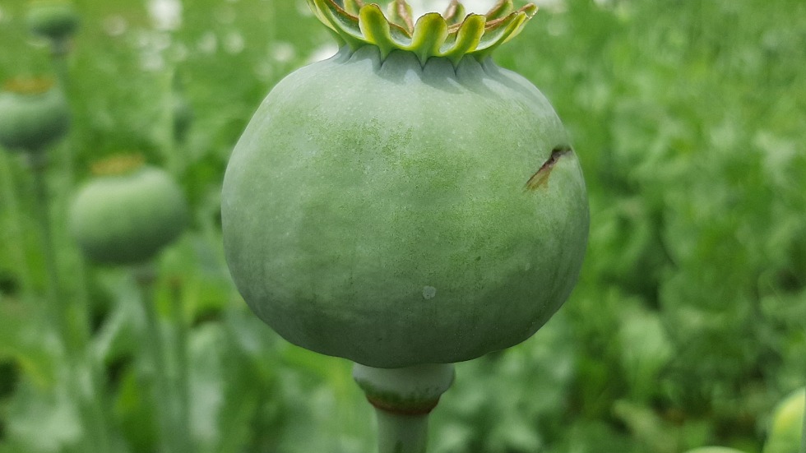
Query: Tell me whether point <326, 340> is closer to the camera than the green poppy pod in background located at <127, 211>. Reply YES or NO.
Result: YES.
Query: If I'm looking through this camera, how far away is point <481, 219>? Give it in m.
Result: Approximately 0.241 m.
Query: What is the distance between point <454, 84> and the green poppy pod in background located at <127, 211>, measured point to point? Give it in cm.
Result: Approximately 21.4 cm.
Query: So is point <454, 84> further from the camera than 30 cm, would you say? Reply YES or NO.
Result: NO.
